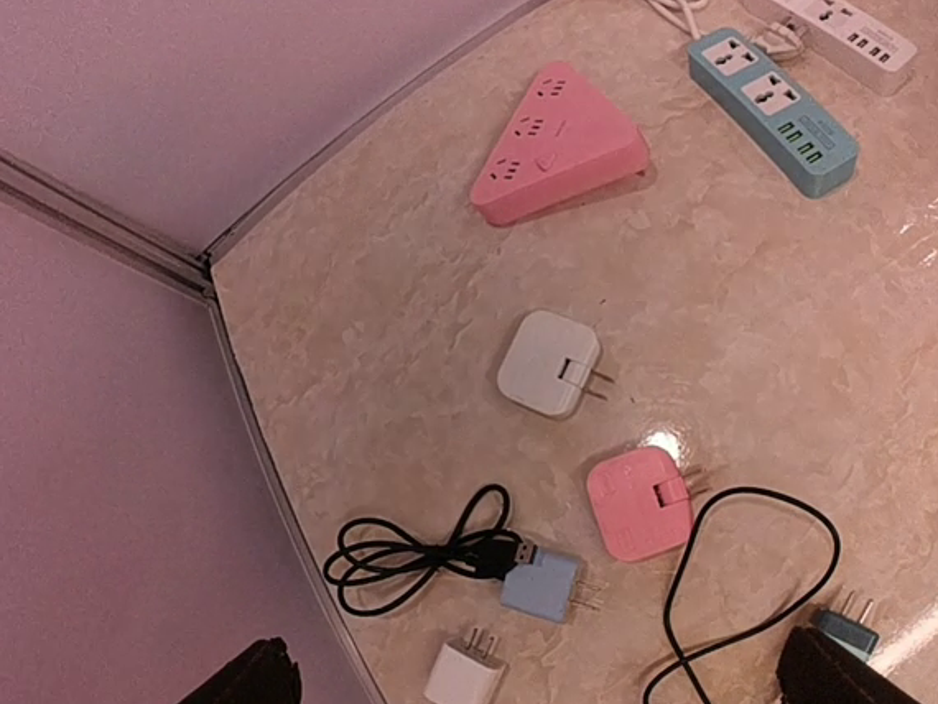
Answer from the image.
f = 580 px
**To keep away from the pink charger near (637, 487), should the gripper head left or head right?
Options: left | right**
left

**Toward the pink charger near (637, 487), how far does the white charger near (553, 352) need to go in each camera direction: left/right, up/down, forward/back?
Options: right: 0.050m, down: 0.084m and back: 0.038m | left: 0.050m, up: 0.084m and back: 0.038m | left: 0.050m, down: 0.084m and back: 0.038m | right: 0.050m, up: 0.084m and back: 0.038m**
right: 0.050m, down: 0.084m and back: 0.038m

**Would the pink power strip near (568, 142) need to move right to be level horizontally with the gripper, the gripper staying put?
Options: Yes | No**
No

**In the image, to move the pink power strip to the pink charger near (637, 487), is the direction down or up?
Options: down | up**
down

